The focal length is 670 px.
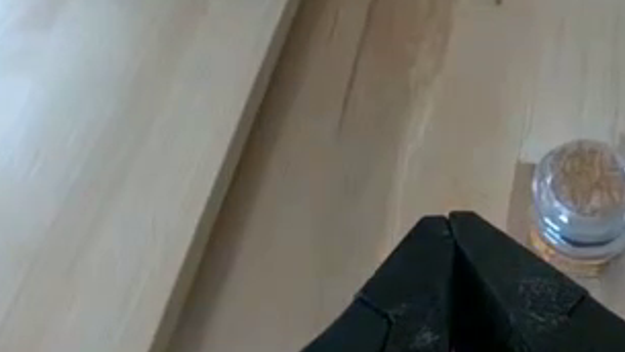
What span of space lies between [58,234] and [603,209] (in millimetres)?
220

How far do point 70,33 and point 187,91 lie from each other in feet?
0.276

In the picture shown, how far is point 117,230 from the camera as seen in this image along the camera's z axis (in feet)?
0.943

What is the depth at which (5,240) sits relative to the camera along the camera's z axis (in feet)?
0.990

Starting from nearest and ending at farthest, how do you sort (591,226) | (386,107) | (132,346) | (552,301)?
(552,301)
(591,226)
(132,346)
(386,107)

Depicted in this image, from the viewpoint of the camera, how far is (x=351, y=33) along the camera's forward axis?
13.87 inches

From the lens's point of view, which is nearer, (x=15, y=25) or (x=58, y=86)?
(x=58, y=86)

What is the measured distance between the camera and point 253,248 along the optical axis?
31.5cm

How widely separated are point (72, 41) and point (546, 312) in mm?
322

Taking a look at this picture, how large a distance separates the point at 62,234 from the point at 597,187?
0.217m

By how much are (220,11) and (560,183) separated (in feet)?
0.607

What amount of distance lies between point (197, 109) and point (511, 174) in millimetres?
144

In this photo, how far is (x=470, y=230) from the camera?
96mm

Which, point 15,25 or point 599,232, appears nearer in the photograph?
point 599,232

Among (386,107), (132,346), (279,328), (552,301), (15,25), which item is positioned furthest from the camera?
(15,25)

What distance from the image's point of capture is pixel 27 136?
1.065ft

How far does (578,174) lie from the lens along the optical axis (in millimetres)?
223

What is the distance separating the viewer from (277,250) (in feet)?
1.018

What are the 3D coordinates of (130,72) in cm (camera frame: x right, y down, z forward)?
(-8.6, -5.0, 32.4)

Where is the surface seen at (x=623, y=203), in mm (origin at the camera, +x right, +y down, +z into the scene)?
(106, 10, 217)

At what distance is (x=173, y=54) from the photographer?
1.056 feet

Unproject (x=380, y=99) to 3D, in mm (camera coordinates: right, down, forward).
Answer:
(34, -39, 330)

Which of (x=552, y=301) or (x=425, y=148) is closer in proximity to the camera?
(x=552, y=301)
